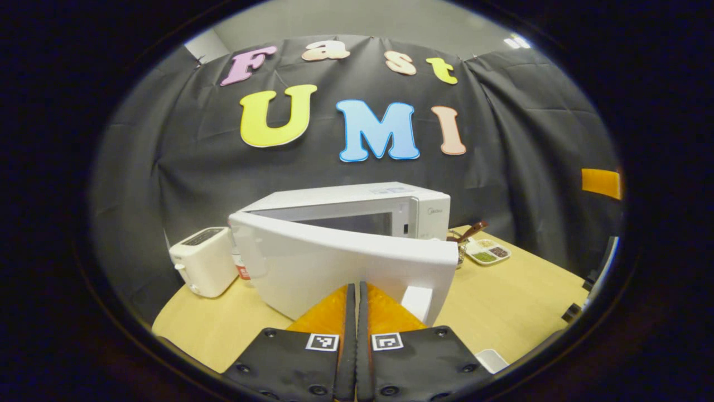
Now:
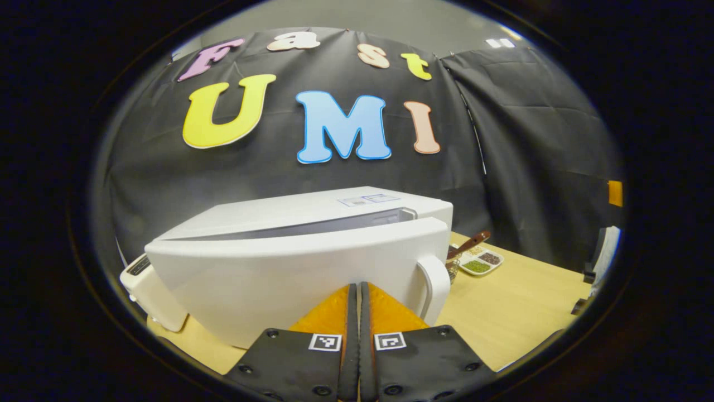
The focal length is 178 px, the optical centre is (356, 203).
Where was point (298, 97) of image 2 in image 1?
[337, 105]
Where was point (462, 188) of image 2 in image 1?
[486, 187]
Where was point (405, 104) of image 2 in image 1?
[432, 108]
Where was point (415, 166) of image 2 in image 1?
[442, 165]
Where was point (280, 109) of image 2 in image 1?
[323, 116]
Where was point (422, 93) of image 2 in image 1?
[449, 97]
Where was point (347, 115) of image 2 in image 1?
[380, 121]
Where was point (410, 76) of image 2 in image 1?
[436, 81]
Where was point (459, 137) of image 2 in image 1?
[485, 138]
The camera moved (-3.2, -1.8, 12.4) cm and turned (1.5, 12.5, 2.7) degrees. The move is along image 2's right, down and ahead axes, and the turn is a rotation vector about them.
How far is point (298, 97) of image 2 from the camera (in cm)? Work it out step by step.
Match in image 1: (337, 105)
Lens distortion: too large to triangulate
Estimated depth ~ 50.7 cm
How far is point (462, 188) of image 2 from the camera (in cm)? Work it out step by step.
Match in image 1: (486, 187)
Lens distortion: too large to triangulate
Estimated depth ~ 82.2 cm
